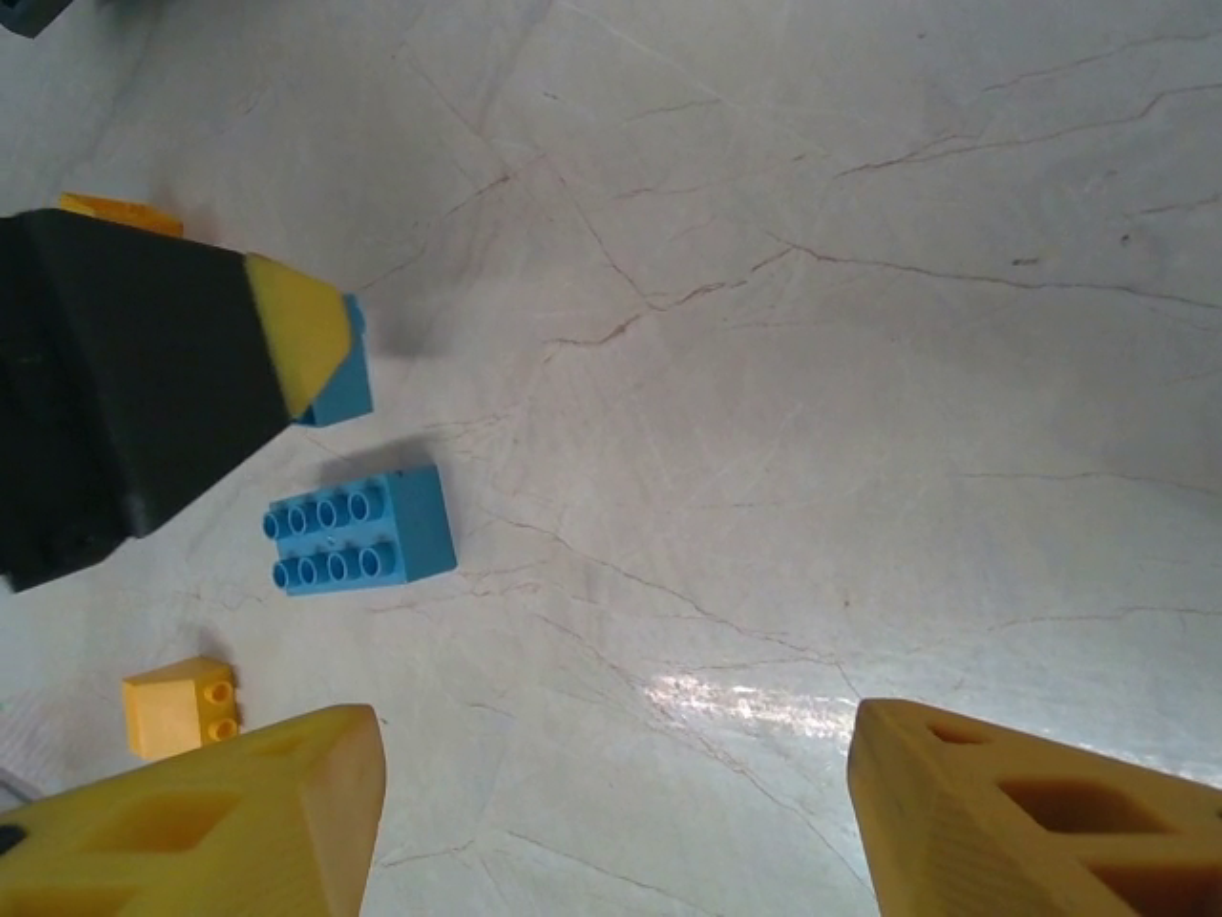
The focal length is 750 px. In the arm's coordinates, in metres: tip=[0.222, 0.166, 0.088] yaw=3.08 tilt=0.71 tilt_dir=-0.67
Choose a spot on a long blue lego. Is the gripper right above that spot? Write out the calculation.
Long blue lego: at (361, 535)
Spot straight below the gripper: (829, 602)
Error right in the image ≈ -0.132 m
Error up in the image ≈ 0.005 m
Image right, in the arm's axes = (cos(yaw), sin(yaw)) = (cos(3.08), sin(3.08)) = (-0.998, 0.062)
Image up, in the arm's axes = (-sin(yaw), cos(yaw)) = (-0.062, -0.998)
Move = error right × image right + error up × image up = -0.132 × (-0.998, 0.062) + 0.005 × (-0.062, -0.998) = (0.131, -0.013) m
Goal = tip + move = (0.222, 0.166) + (0.131, -0.013) = (0.353, 0.153) m
Length of the move = √(0.131² + (-0.013)²) = 0.132 m
Lined up (within 0.02 m)? 0.132 ≥ 0.02, so no
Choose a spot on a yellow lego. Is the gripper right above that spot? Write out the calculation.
Yellow lego: at (182, 702)
Spot straight below the gripper: (829, 602)
Error right in the image ≈ -0.257 m
Error up in the image ≈ -0.075 m
Image right, in the arm's axes = (cos(yaw), sin(yaw)) = (cos(3.08), sin(3.08)) = (-0.998, 0.062)
Image up, in the arm's axes = (-sin(yaw), cos(yaw)) = (-0.062, -0.998)
Move = error right × image right + error up × image up = -0.257 × (-0.998, 0.062) + (-0.075) × (-0.062, -0.998) = (0.261, 0.059) m
Goal = tip + move = (0.222, 0.166) + (0.261, 0.059) = (0.483, 0.225) m
Length of the move = √(0.261² + 0.059²) = 0.268 m
Lined up (within 0.02 m)? 0.268 ≥ 0.02, so no
